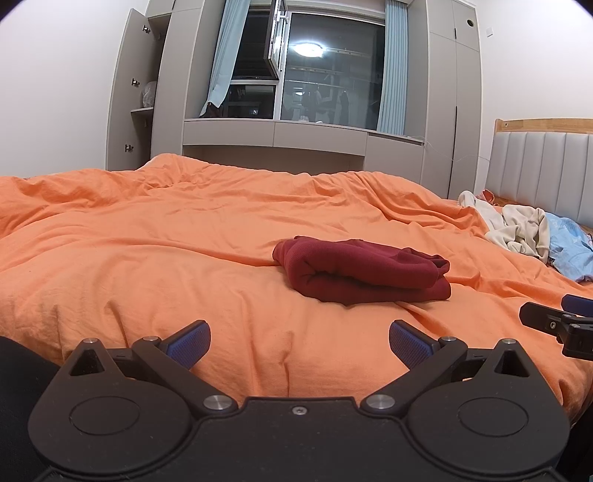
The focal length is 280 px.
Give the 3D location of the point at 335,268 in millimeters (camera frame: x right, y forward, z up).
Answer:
(37, 291, -14)

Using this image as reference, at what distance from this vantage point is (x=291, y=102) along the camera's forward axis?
2541 mm

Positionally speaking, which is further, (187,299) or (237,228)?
(237,228)

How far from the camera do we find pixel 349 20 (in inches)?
85.58

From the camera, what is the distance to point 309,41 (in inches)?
90.26

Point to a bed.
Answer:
(185, 237)

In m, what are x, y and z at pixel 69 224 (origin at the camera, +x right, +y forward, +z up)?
(-0.471, 0.413, 0.063)

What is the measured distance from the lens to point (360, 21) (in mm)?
2114

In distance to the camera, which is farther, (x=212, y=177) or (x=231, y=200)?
(x=212, y=177)

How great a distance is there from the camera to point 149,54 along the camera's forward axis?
1701 millimetres

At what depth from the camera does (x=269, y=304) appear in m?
0.25

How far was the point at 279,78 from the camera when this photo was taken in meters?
2.28

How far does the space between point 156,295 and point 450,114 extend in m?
2.40

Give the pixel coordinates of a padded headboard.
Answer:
(541, 167)

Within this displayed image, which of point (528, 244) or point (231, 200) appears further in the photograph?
point (231, 200)

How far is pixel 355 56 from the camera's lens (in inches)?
94.03

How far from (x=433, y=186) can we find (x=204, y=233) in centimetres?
196.7

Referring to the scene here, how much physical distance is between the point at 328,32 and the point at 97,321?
324.7 cm

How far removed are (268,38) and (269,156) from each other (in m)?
1.02
